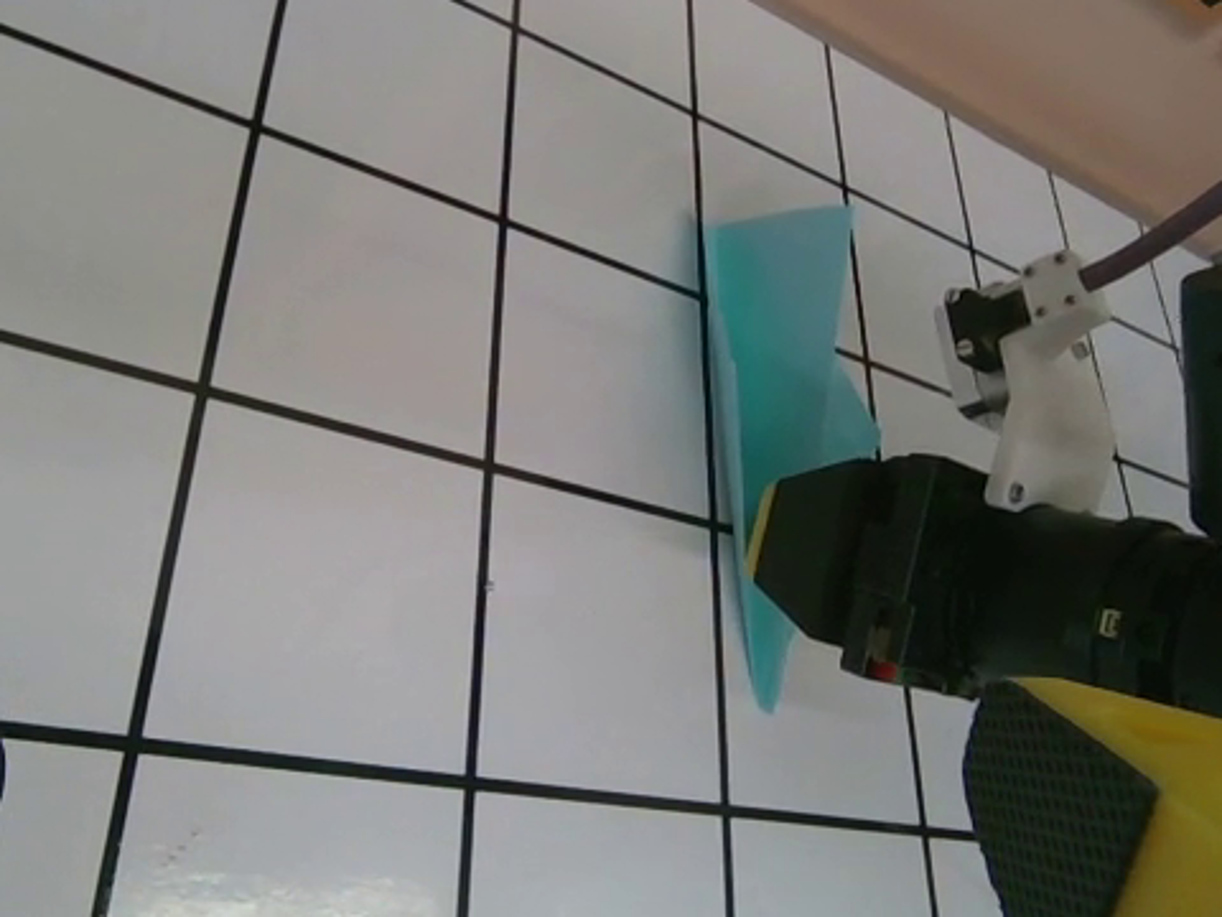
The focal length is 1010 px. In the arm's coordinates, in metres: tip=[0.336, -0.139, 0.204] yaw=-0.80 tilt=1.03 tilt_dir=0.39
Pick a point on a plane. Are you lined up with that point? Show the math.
Plane: pixel (780, 327)
Where the gripper would land if lowered straight down: (64, 804)
Gap right in the image ≈ 0.250 m
Gap up in the image ≈ 0.188 m
Image right, in the arm's axes = (cos(yaw), sin(yaw)) = (cos(-0.80), sin(-0.80)) = (0.697, -0.717)
Image up, in the arm's axes = (-sin(yaw), cos(yaw)) = (0.717, 0.697)
Move = gap right × image right + gap up × image up = 0.250 × (0.697, -0.717) + 0.188 × (0.717, 0.697) = (0.309, -0.048) m
Goal = tip + move = (0.336, -0.139) + (0.309, -0.048) = (0.645, -0.187) m
Distance to move = √(0.309² + (-0.048)²) = 0.313 m
Lined up (within 0.02 m)? 0.313 ≥ 0.02, so no
